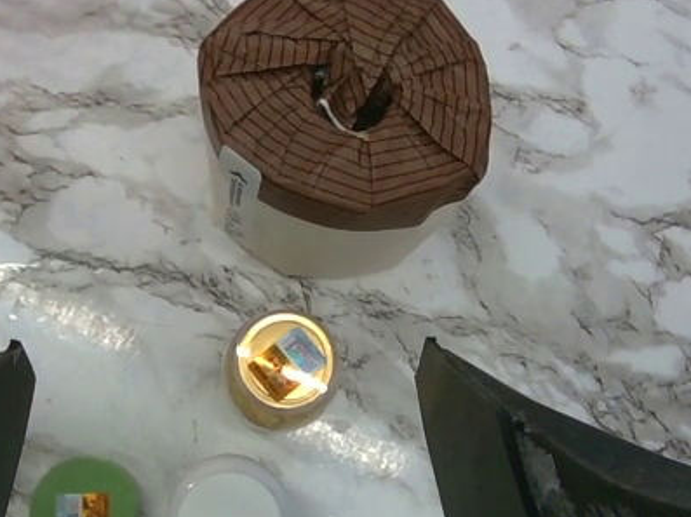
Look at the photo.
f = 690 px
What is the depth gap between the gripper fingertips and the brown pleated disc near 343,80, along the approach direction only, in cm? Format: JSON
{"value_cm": 15}
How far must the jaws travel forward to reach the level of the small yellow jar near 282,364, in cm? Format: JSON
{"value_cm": 6}
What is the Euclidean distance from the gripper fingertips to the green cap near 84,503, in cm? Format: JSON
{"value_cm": 20}
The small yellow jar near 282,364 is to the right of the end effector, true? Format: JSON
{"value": true}
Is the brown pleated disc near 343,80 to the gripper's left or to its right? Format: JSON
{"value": "right"}
